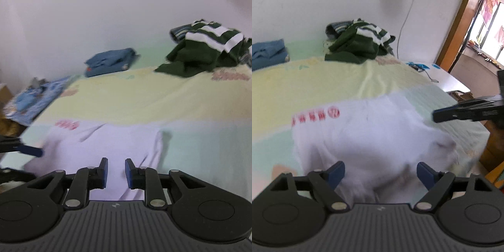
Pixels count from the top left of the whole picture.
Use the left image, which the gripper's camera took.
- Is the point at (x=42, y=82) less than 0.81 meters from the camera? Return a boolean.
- False
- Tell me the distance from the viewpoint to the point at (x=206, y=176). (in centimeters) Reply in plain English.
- The camera is separated from the point at (x=206, y=176) by 17.3 centimeters.
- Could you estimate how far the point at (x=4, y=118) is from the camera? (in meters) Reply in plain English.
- Along the camera's viewing axis, the point at (x=4, y=118) is 1.017 meters out.
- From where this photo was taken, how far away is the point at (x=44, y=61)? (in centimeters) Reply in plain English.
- The depth of the point at (x=44, y=61) is 92.9 centimeters.
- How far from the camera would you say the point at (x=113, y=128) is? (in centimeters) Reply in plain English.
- Relative to the camera, the point at (x=113, y=128) sits at a depth of 25.2 centimeters.
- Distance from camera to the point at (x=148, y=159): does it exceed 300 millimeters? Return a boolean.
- False
